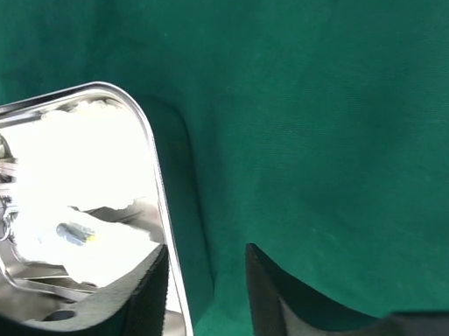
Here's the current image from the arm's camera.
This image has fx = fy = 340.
The forward offset of the drape located at [327, 127] from the gripper's fingertips along the gripper's axis is 5cm.
The horizontal offset in the image from the tool tip to the drape located at [327, 127] is 6cm to the right.
